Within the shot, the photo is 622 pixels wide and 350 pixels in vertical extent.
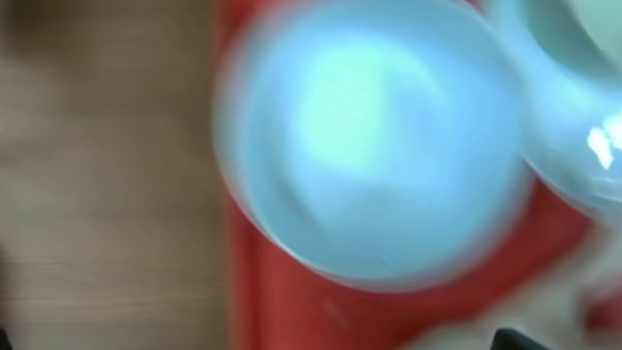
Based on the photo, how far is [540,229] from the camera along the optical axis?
0.858 feet

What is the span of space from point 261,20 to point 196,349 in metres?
0.163

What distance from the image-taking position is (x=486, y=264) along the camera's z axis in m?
0.258

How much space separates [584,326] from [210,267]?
194 millimetres

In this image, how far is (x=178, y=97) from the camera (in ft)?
0.756

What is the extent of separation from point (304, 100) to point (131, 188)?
9.3 centimetres

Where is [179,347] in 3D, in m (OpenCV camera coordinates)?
(-0.065, 0.086, 0.237)

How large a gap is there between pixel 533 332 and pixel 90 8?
0.261 metres

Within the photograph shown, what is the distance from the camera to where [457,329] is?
0.252 meters

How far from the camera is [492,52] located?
0.671 ft

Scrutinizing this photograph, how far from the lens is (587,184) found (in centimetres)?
25.6

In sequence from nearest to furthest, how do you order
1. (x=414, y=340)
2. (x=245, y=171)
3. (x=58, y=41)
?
1. (x=245, y=171)
2. (x=58, y=41)
3. (x=414, y=340)

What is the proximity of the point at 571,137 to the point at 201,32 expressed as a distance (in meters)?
0.187

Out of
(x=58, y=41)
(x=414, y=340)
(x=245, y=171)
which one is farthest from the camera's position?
(x=414, y=340)

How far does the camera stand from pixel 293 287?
0.794 feet

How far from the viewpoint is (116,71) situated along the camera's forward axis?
0.738ft

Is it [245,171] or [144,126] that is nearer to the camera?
[245,171]

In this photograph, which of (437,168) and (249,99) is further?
(437,168)

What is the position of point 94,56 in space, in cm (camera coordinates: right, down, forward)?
(-10.2, -5.6, 22.3)

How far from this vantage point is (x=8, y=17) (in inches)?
8.47

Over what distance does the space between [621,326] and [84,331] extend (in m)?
0.274

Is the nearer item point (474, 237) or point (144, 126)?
point (474, 237)

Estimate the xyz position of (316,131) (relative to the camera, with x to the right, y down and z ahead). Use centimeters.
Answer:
(0.2, -2.1, 23.6)
